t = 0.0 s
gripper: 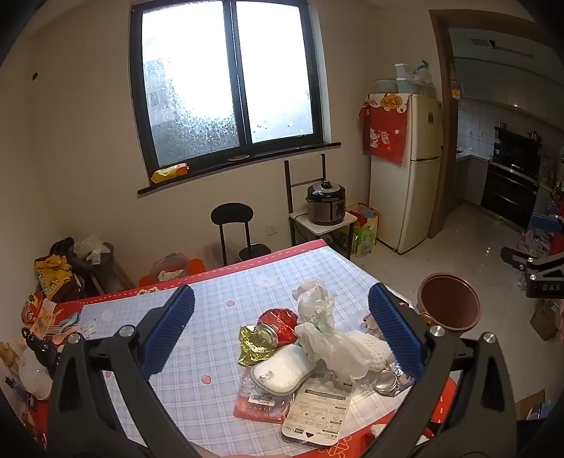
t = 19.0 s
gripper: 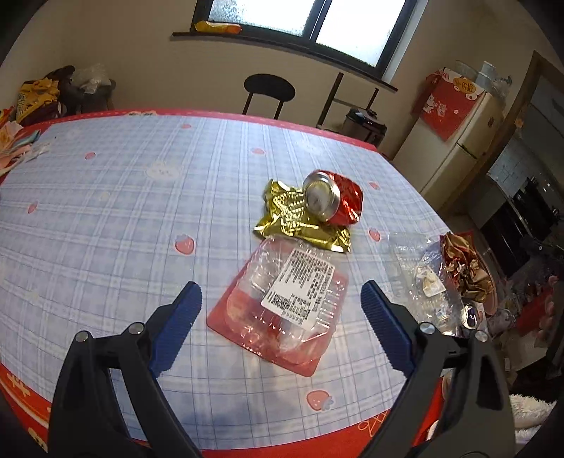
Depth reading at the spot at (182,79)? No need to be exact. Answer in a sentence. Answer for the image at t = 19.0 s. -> It's roughly 36 in from the lens.
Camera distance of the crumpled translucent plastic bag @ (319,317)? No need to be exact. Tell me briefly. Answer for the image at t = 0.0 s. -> About 14 in from the camera.
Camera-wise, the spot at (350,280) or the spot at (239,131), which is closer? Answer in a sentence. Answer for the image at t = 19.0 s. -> It's the spot at (350,280).
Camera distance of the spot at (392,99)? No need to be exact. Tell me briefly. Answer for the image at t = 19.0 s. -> Roughly 54 in from the viewpoint.
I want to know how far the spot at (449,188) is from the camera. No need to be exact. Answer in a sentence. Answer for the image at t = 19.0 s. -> I'd say 58 in.
